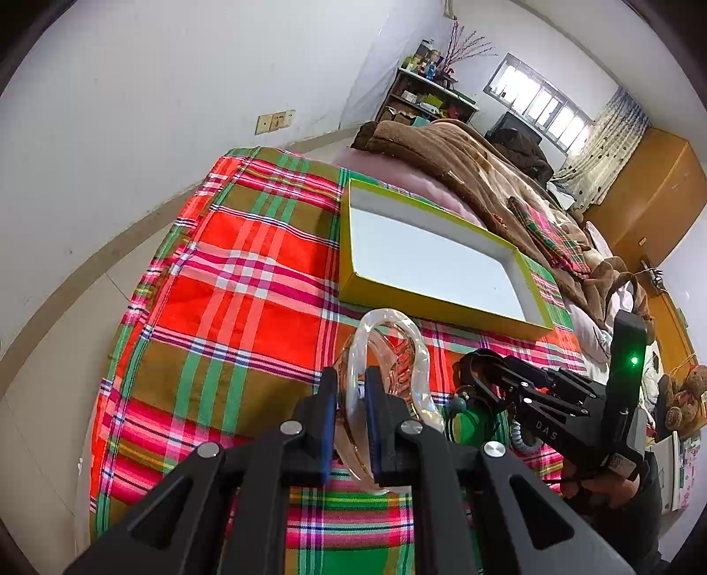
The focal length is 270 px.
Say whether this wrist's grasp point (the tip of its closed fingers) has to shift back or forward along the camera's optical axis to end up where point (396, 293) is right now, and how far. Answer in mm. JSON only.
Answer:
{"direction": "forward", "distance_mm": 77}

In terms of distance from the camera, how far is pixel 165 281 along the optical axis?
16.6 centimetres

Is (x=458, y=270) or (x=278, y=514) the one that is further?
(x=458, y=270)

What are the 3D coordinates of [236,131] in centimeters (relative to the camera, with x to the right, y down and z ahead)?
(-42.9, -66.0, 82.0)

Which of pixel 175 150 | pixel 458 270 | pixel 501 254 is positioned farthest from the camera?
pixel 175 150

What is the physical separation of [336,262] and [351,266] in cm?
4.6

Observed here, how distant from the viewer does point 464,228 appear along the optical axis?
33.3 cm

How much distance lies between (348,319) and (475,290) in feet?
0.57

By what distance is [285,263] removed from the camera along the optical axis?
0.705ft

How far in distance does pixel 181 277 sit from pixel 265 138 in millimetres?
1120

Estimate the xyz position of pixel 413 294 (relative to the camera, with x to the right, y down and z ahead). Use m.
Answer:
(0.050, -0.008, 0.207)

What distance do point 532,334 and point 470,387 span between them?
14.5 centimetres

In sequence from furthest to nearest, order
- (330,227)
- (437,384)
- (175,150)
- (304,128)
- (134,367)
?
(304,128), (175,150), (330,227), (437,384), (134,367)

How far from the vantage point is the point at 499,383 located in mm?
206

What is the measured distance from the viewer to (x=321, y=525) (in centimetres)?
11.9

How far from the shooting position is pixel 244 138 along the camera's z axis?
34.83 inches

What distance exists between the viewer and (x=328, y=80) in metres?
1.04

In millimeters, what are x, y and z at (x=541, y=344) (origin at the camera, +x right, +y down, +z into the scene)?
(259, 53, 296)

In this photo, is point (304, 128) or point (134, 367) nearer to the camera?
point (134, 367)

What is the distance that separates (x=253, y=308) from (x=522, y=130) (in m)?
2.71

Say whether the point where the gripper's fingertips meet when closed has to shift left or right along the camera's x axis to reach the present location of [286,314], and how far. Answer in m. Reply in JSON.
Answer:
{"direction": "left", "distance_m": 0.044}

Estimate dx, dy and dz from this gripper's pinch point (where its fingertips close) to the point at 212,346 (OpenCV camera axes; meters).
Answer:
(-0.086, -0.008, 0.025)

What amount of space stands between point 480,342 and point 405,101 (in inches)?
90.38

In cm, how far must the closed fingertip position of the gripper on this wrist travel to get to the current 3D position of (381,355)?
2.2

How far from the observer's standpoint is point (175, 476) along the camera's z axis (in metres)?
0.05

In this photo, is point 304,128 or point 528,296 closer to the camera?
point 528,296

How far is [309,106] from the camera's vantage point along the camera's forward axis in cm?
109.7
